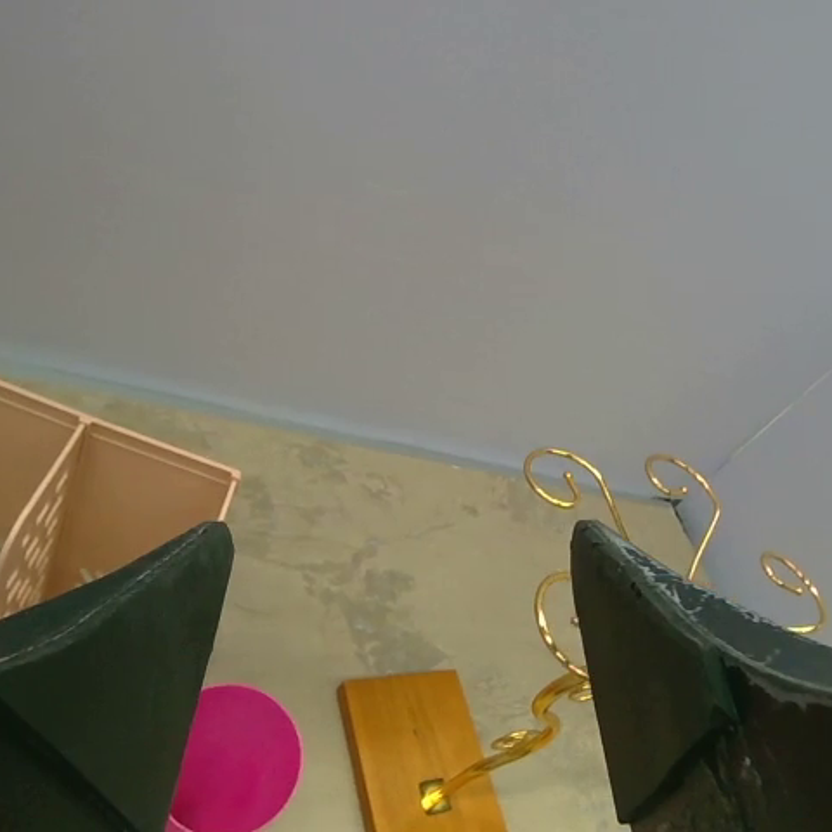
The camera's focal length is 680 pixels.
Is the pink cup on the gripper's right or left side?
left
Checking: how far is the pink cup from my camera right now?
roughly 0.406 metres
